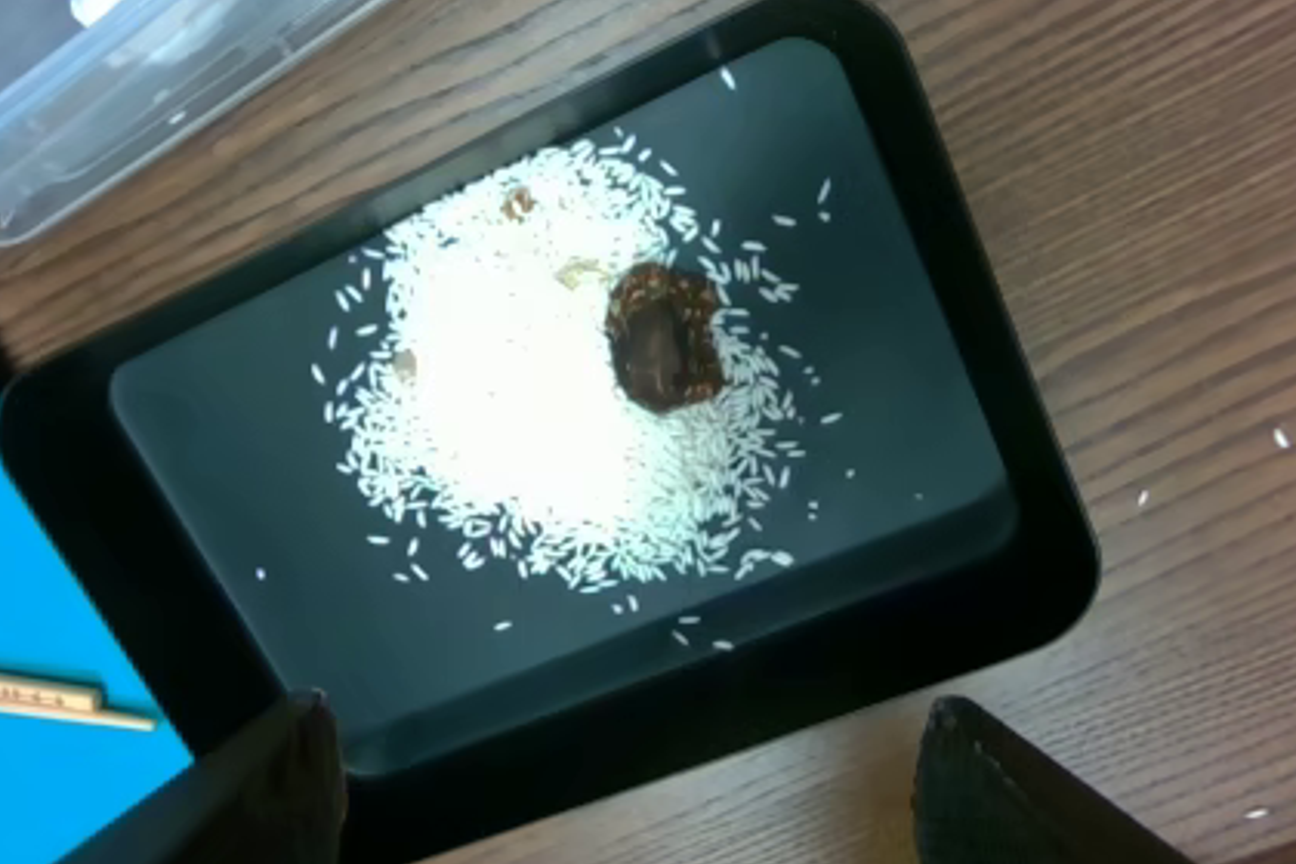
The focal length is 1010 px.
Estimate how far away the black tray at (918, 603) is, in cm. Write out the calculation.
True span ≈ 28.1 cm
Edge pixels: (158, 693), (989, 278)
Span in the image = √((989 − 158)² + (693 − 278)²) = 929 px
Depth = focal length × true span / span in the image = 1010 × 28.1 / 929 = 30.6 cm
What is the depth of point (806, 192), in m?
0.283
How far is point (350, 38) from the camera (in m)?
0.284
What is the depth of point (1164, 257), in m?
0.282
